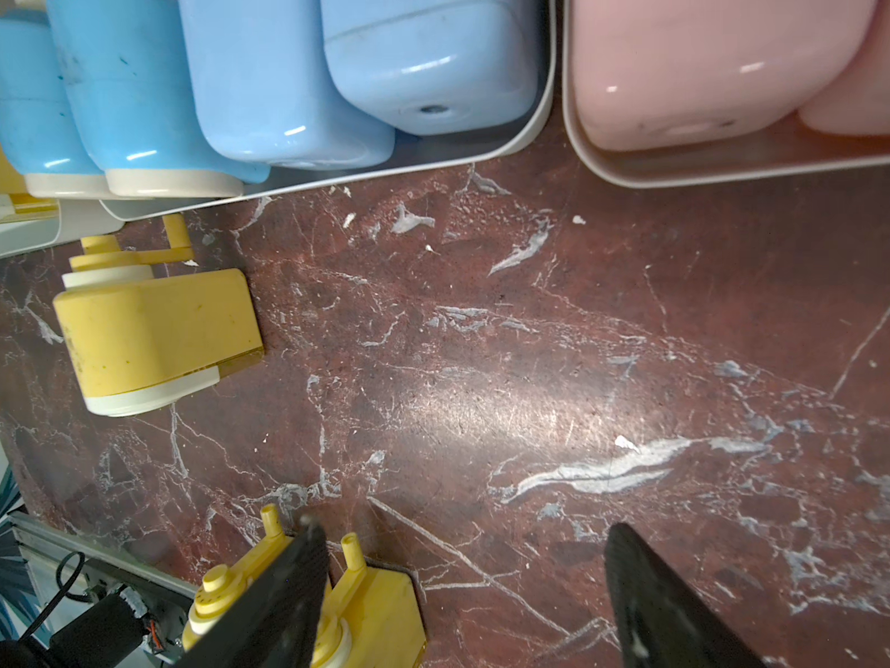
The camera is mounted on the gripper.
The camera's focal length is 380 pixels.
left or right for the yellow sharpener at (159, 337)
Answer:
Left for the yellow sharpener at (159, 337).
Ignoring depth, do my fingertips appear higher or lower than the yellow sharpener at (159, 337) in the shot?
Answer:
In the shot, the fingertips appear lower than the yellow sharpener at (159, 337).
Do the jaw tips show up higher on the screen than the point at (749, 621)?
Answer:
Yes.
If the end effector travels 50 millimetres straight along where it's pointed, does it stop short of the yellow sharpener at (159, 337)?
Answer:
Yes.
